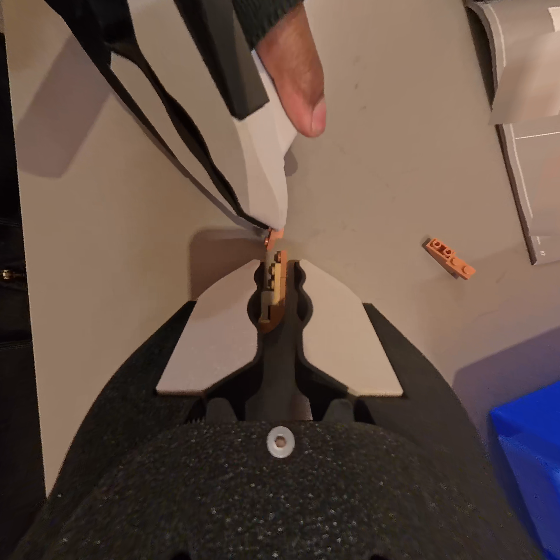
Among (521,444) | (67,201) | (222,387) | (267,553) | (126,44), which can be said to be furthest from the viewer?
(67,201)

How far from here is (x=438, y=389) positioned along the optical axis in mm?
65

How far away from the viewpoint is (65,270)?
5.67 inches

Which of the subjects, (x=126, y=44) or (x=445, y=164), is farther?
(x=445, y=164)

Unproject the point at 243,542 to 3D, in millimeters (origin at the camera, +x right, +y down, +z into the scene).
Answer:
(-6, 42, 38)

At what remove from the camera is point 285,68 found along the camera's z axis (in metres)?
0.08

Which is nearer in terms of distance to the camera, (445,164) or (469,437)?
(469,437)

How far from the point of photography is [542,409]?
0.13m

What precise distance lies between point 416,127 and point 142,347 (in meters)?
0.21

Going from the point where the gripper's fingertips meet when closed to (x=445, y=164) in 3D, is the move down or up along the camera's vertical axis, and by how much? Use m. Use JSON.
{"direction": "up", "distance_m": 0.070}

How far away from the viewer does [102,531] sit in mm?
38

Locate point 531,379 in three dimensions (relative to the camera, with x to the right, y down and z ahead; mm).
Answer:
(164, 65, 154)

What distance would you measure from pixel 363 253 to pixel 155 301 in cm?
13.7

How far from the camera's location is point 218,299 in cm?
9.6

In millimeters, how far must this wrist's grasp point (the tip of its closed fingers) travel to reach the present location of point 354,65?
150

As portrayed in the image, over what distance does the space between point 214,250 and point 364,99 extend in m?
0.15

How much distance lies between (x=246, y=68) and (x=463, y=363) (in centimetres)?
19.2

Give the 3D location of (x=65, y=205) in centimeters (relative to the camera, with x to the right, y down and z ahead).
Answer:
(-13.4, -4.7, 14.7)

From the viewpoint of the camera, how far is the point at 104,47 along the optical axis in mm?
90

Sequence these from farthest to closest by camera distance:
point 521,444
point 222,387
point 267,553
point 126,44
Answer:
1. point 521,444
2. point 126,44
3. point 222,387
4. point 267,553

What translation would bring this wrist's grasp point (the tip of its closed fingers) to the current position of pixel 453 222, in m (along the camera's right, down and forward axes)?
(0.118, -0.030, 0.015)

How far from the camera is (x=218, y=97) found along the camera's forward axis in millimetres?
70

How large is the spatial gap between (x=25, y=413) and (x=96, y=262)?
10.5cm

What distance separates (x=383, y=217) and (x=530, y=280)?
109mm

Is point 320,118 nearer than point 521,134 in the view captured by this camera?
Yes

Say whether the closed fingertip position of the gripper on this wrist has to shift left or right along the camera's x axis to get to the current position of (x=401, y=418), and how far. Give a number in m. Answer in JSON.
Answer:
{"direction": "right", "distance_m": 0.030}

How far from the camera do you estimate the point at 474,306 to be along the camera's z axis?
156mm
